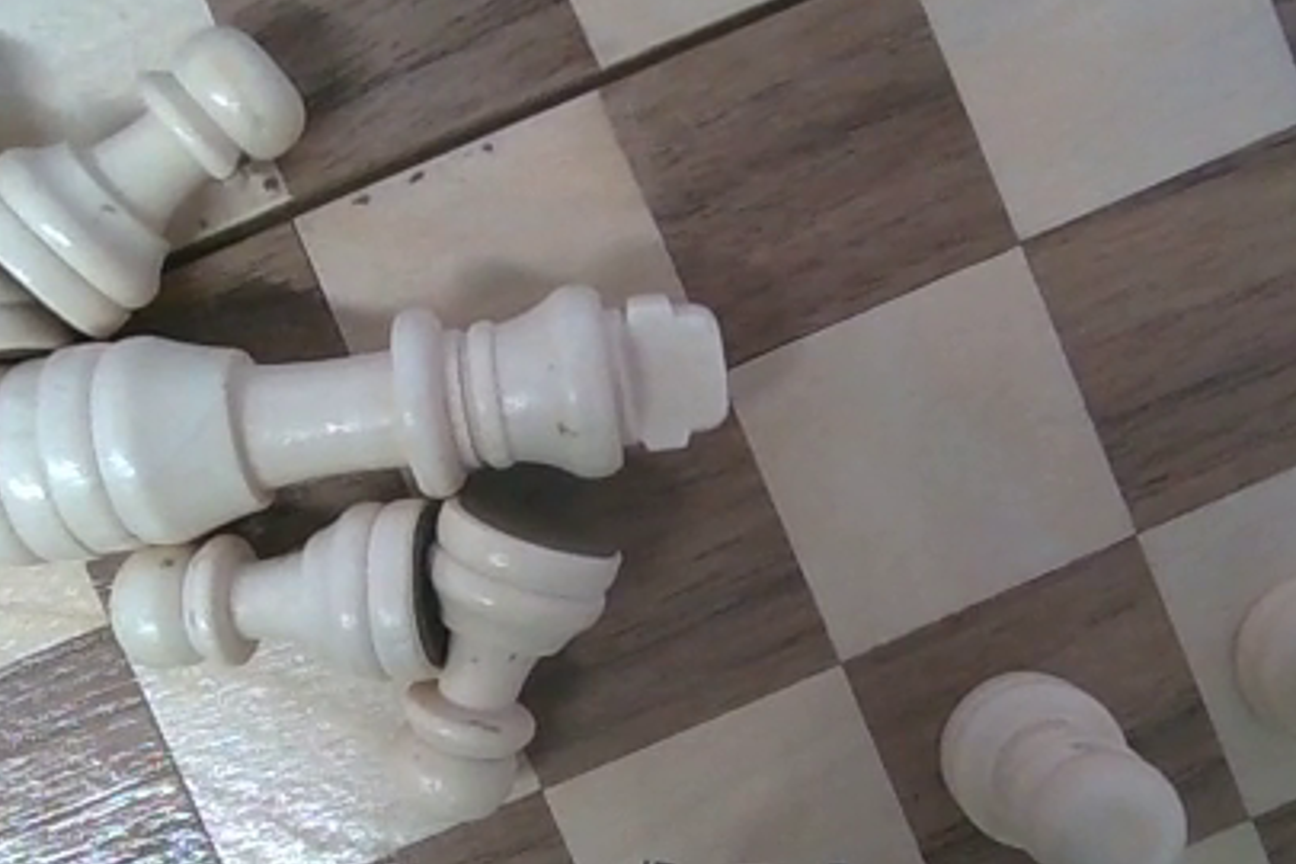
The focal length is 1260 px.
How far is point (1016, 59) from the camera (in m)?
0.116
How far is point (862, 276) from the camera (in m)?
0.116
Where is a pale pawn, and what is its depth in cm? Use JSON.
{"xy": [68, 216], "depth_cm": 10.0}
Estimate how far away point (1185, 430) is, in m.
0.118
